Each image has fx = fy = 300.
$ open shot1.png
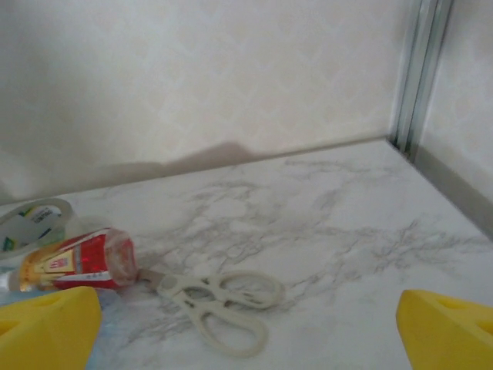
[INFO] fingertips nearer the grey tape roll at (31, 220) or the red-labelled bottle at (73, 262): red-labelled bottle
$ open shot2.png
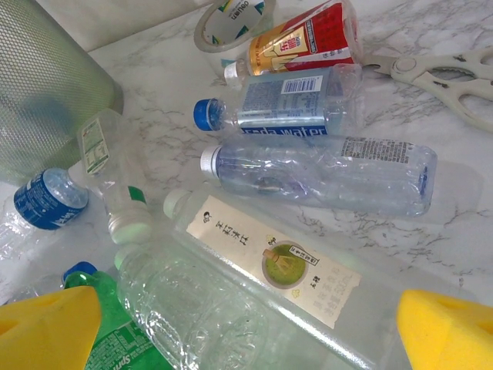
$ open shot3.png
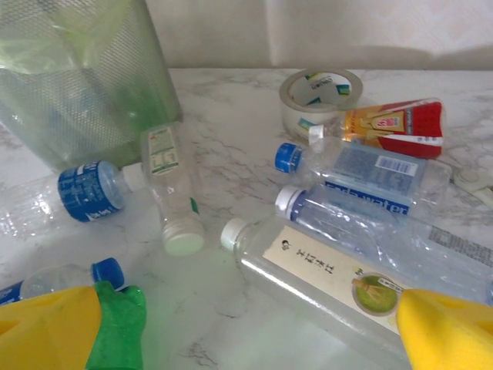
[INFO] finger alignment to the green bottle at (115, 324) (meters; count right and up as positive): -0.10, -0.12
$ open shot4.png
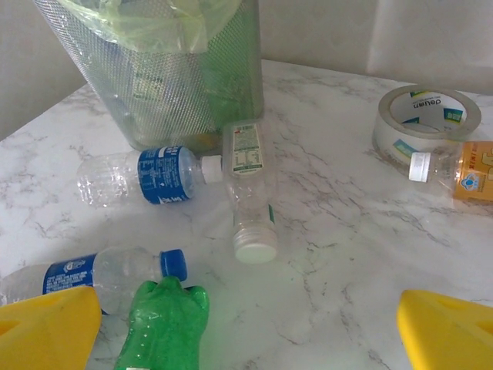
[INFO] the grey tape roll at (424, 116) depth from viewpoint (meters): 0.38
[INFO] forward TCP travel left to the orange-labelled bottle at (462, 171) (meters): 0.19
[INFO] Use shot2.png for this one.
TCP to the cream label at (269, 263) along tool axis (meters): 0.08
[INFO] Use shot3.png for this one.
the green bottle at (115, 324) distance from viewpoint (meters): 0.23
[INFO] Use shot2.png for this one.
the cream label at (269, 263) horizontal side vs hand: right
